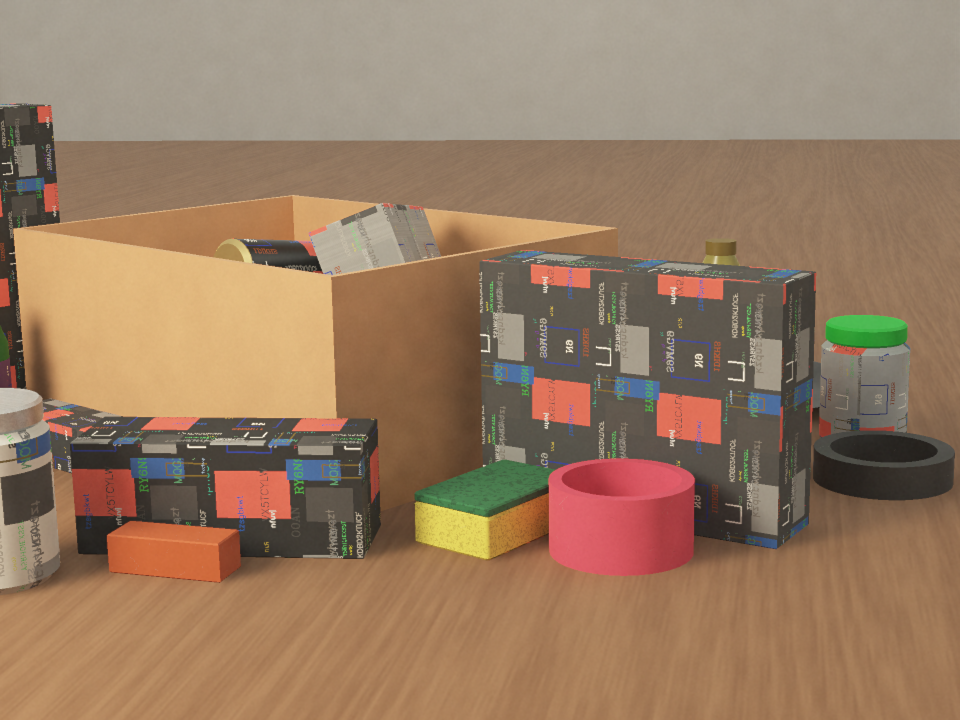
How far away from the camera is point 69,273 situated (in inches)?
49.16

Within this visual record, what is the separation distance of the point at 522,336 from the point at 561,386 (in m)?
0.044

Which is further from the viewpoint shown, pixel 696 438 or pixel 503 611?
pixel 696 438

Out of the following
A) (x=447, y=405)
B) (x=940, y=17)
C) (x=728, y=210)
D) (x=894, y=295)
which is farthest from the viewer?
(x=940, y=17)

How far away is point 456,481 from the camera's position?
103.6 cm

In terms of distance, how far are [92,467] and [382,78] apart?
344.9cm

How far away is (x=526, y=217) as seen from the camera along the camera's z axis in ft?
8.715

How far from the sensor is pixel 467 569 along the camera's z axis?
0.972 meters

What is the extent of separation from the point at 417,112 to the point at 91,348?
3173 mm

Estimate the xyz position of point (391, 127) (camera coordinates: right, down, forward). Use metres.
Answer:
(-0.247, -0.649, 4.365)

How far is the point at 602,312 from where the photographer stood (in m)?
1.032

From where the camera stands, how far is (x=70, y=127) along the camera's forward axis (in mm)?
4550

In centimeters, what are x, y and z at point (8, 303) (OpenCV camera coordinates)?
(-39.5, -4.7, 130.9)

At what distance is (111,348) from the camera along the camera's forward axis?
4.017 ft

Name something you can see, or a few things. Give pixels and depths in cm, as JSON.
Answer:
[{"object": "sponge", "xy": [485, 510], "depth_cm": 97.8}, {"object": "jar", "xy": [864, 375], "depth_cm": 119.6}]

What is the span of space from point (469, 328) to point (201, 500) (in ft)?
0.800

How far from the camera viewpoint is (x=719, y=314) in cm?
98.7

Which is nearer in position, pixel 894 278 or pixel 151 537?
pixel 151 537
